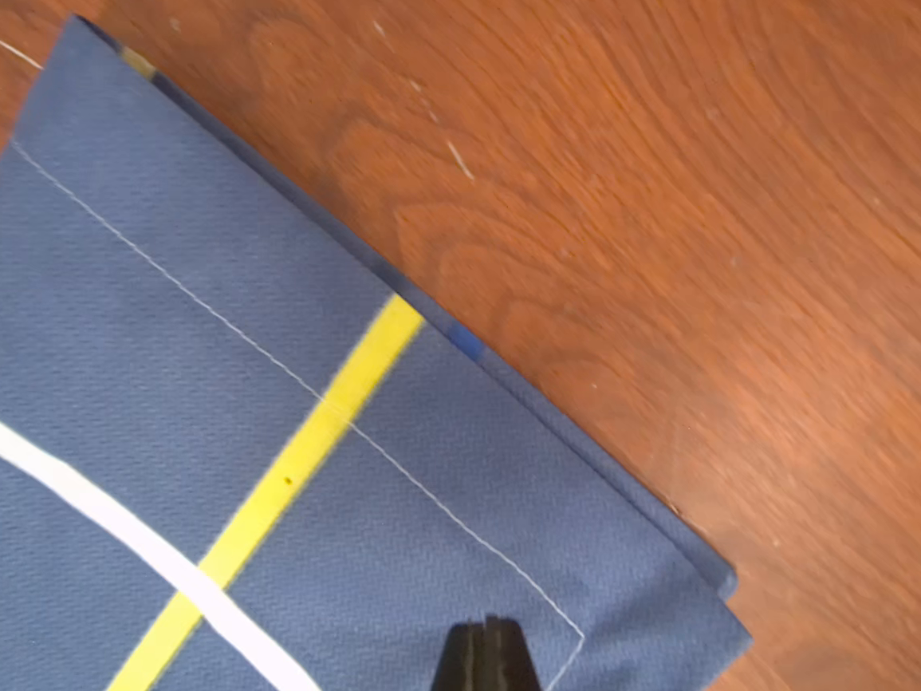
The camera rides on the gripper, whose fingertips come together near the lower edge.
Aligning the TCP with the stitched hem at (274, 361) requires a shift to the left.
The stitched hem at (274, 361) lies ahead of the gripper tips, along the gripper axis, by 6cm.
